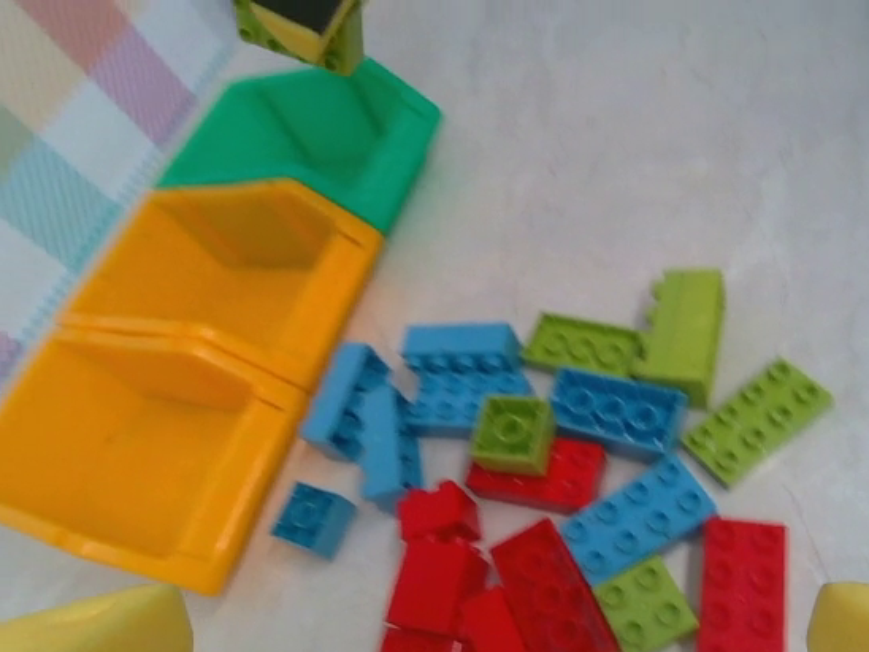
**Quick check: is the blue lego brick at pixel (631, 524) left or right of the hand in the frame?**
right

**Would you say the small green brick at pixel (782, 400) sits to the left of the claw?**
no

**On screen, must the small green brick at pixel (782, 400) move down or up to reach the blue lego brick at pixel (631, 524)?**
down

